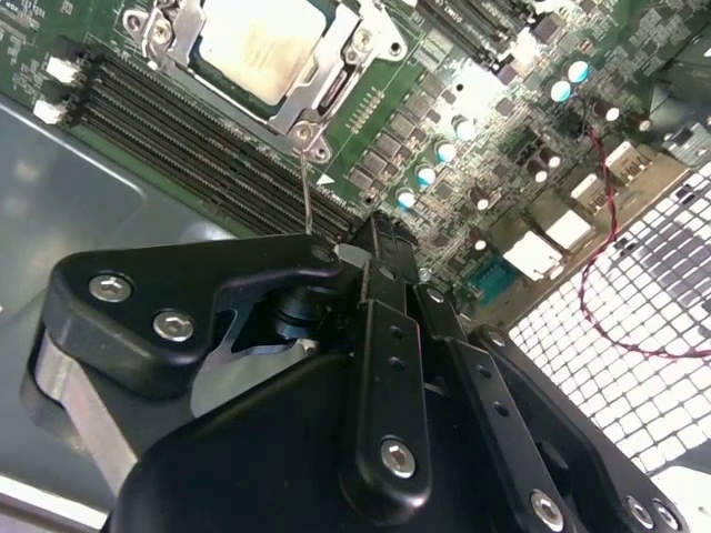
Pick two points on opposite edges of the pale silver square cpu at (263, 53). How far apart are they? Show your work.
True size ≈ 4.6 cm
Opposite edges: (199, 53), (311, 53)
Apparent size = 311 - 199 = 112 px
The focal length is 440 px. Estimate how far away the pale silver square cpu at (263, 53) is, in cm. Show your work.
Distance = focal length · true size / apparent size = 440 · 4.6 / 112 = 18.1 cm
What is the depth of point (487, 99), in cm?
19.1
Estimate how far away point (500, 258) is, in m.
0.228
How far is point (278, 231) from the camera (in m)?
0.229
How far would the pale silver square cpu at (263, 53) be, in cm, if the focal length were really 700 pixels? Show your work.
Distance = focal length · true size / apparent size = 700 · 4.6 / 112 = 28.7 cm
